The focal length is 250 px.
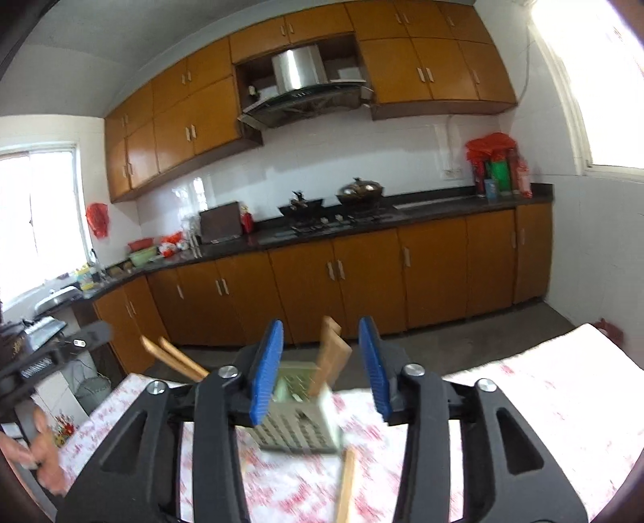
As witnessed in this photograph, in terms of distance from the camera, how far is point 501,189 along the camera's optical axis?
140.5cm

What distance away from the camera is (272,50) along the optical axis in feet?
4.09

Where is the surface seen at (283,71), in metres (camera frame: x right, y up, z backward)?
(-0.257, 1.309, -1.327)

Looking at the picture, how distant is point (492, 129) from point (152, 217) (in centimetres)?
331.5

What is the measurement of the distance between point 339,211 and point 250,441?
1.51 meters

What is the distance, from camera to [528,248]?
1.18m

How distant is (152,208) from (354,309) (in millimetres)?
2235

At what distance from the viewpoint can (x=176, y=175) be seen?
6.060 ft

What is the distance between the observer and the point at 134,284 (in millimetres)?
1510

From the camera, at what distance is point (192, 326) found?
66.64 inches

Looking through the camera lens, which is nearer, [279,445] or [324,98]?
[279,445]

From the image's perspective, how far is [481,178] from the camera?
1496 millimetres

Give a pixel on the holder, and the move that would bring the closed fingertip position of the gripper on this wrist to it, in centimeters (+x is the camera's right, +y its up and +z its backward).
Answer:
(298, 426), offset (-3.0, -17.1, -13.2)

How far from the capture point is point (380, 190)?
147.4cm

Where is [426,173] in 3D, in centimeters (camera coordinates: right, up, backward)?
(80.3, 66.8, -169.0)

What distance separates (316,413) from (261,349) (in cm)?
20.6

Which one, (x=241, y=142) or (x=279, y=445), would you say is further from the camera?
(x=241, y=142)

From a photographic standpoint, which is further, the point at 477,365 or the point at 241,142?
the point at 241,142
